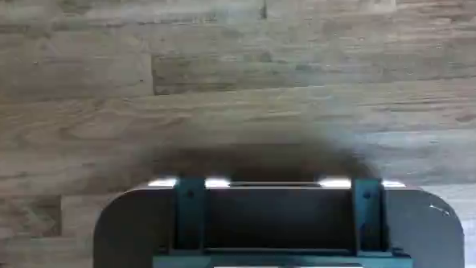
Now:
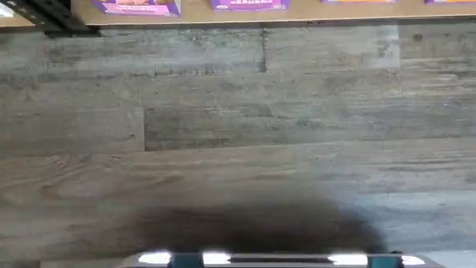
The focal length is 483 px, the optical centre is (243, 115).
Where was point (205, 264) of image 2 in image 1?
[206, 186]
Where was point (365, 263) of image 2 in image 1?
[349, 185]
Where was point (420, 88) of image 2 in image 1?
[415, 32]
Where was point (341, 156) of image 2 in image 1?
[338, 98]
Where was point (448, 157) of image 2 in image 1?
[440, 98]
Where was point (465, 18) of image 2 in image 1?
out of view
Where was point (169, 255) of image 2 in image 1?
[175, 179]
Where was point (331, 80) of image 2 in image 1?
[329, 25]
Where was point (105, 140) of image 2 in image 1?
[117, 85]
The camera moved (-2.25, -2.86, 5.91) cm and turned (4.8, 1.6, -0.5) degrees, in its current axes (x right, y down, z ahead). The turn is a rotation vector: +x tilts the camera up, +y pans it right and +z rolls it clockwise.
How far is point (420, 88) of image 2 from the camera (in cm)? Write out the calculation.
In image 1: (415, 32)
Lens distortion: small
With the camera's turn undone = (415, 32) rotated by (-4.8, -1.6, 0.5) degrees = (399, 75)
Parallax in x = 399 - 420 = -21 px
Pixels from centre = 399 - 243 = 156 px
Depth = (focal length · move right - pixels from centre · move ahead) / parallax = (483 · (-2.25) - 156 · 5.91) / (-21) = (-1086.75 - 921.96) / (-21) = -2008.71 / (-21) = 95.7 cm
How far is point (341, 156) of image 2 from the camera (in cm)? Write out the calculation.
In image 1: (338, 98)
Lens distortion: small
With the camera's turn undone = (338, 98) rotated by (-4.8, -1.6, 0.5) degrees = (324, 139)
Parallax in x = 324 - 341 = -17 px
Pixels from centre = 324 - 243 = 81 px
Depth = (focal length · move right - pixels from centre · move ahead) / parallax = (483 · (-2.25) - 81 · 5.91) / (-17) = (-1086.75 - 478.71) / (-17) = -1565.46 / (-17) = 92.1 cm
